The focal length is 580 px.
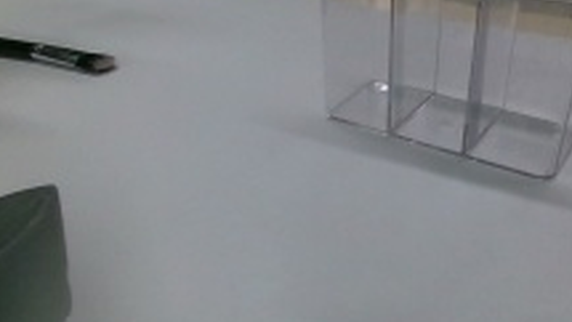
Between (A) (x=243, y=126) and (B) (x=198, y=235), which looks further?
(A) (x=243, y=126)

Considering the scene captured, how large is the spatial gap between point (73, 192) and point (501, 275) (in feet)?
0.659

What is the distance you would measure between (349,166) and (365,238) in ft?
0.178

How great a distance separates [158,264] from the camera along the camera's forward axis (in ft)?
0.784

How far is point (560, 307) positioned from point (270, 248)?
11.3 centimetres

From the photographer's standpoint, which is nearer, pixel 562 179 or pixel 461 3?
pixel 461 3

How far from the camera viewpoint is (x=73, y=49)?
0.416 meters

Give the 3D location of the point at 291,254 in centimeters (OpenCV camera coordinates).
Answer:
(0.2, 3.9, 23.9)

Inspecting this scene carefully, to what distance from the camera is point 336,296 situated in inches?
8.55

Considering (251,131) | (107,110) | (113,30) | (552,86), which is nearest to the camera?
(552,86)

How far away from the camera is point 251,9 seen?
50.0cm

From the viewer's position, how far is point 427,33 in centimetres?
26.5

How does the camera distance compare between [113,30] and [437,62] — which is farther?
[113,30]

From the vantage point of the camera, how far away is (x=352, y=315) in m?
0.209

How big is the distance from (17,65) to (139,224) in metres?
0.232

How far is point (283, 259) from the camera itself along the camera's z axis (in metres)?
0.237

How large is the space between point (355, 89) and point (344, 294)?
5.03 inches

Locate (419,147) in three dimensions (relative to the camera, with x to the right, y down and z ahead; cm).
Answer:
(6.9, -0.7, 30.1)

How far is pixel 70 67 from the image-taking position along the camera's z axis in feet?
1.360

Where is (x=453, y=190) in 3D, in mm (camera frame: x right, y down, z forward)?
(78, 14, 268)

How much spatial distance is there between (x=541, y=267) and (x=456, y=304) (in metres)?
0.040

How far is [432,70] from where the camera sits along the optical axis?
0.273 metres

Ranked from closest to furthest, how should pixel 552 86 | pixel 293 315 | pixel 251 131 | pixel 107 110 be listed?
pixel 293 315 → pixel 552 86 → pixel 251 131 → pixel 107 110
